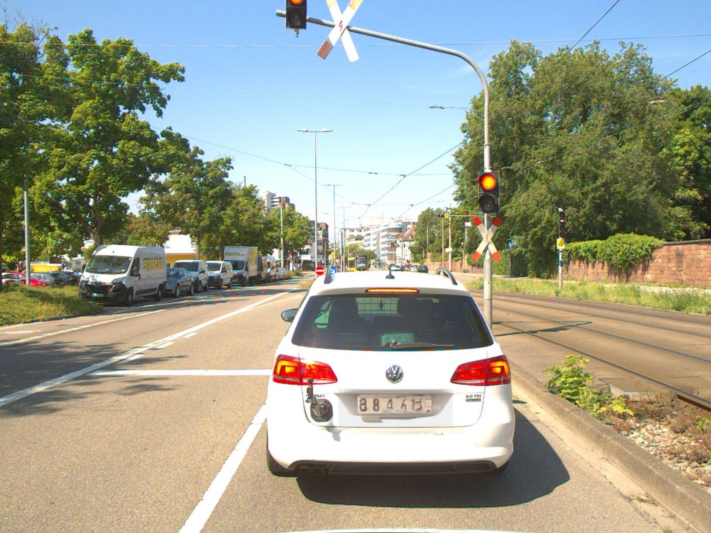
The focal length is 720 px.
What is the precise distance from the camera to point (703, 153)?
252ft

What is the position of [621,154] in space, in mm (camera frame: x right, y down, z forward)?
(18180, -7270, 48427)

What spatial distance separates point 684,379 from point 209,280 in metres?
41.1

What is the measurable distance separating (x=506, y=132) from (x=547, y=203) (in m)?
6.41

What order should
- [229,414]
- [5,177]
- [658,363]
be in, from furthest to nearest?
[5,177]
[658,363]
[229,414]

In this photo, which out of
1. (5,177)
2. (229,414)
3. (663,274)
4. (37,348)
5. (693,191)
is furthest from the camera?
(693,191)

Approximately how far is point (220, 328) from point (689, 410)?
486 inches

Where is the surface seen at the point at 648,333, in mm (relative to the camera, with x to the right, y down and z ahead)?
(5616, 1222, 13582)

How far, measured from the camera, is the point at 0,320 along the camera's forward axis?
2130cm

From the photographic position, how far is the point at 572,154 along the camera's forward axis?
5006 centimetres

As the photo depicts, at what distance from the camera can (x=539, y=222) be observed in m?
51.9

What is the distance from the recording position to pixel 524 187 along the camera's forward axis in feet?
182

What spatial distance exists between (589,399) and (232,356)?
664 cm

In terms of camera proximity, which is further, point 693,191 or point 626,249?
point 693,191

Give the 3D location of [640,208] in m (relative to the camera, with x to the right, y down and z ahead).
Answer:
(21.92, -4.20, 54.53)

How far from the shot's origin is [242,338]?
14892 mm

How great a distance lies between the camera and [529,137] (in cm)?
5656

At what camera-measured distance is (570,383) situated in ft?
25.0

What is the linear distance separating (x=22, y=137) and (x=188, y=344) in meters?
14.5

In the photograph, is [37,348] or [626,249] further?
[626,249]

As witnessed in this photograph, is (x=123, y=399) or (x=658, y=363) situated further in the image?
(x=658, y=363)

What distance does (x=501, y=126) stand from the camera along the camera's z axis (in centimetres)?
5405

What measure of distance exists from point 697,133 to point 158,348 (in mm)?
77170
